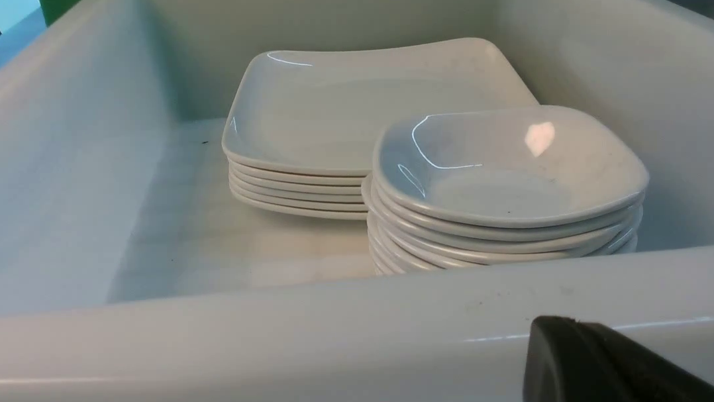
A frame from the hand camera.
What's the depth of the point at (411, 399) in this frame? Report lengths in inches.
Approximately 5.8 inches.

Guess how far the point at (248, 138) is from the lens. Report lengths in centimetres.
Approximately 43.6 centimetres.

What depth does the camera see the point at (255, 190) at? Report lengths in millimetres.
Approximately 403 millimetres.

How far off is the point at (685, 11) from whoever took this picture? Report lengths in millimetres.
Approximately 363 millimetres.

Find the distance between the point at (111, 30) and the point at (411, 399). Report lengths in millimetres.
Approximately 420 millimetres.

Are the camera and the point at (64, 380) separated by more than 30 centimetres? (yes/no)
No.

